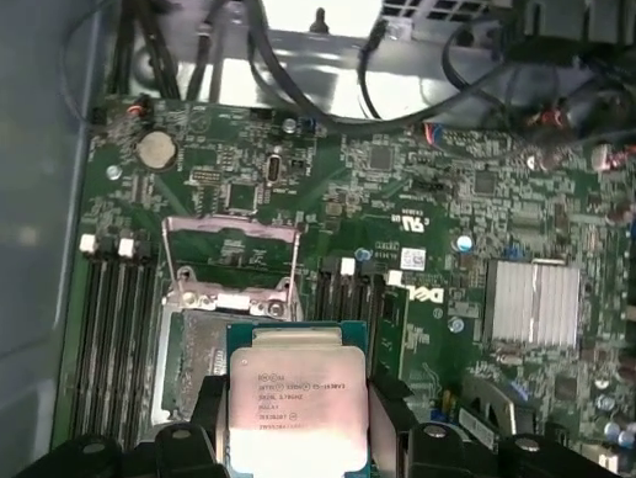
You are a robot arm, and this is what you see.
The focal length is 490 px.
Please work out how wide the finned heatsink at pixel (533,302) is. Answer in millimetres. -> 47 millimetres.
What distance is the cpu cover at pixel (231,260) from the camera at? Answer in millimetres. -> 267 millimetres.
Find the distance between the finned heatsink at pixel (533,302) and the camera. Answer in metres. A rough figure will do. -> 0.25 metres.
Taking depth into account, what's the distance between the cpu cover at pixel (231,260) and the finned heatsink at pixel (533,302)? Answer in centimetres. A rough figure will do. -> 16 centimetres.
